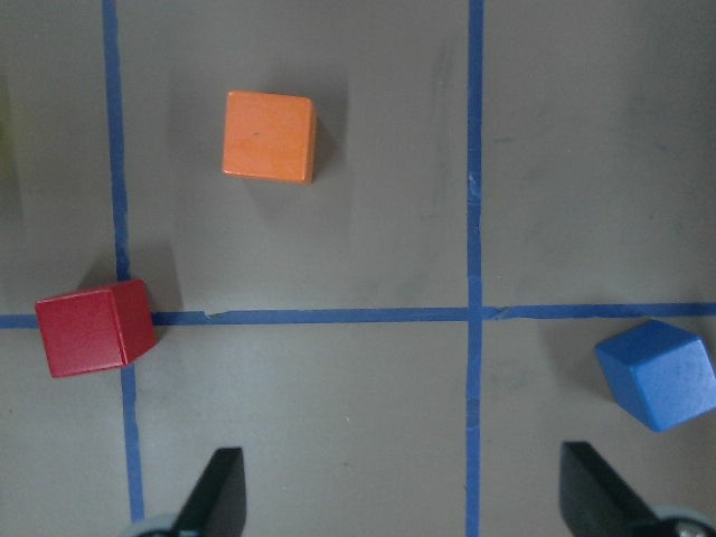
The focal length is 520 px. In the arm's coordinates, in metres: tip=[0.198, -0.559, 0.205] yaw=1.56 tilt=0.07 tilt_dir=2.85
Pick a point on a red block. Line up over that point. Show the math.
Red block: at (95, 329)
Where the gripper would land: (373, 336)
Offset right in the picture ≈ -0.169 m
Offset up in the picture ≈ 0.017 m
Picture right, in the arm's axes = (cos(yaw), sin(yaw)) = (cos(1.56), sin(1.56)) = (0.011, 1.000)
Picture up, in the arm's axes = (-sin(yaw), cos(yaw)) = (-1.000, 0.011)
Move = offset right × picture right + offset up × picture up = -0.169 × (0.011, 1.000) + 0.017 × (-1.000, 0.011) = (-0.019, -0.169) m
Goal = tip + move = (0.198, -0.559) + (-0.019, -0.169) = (0.179, -0.728) m
Distance to move = √((-0.019)² + (-0.169)²) = 0.170 m
Lined up to begin with (within 0.02 m)? 0.170 ≥ 0.02, so no
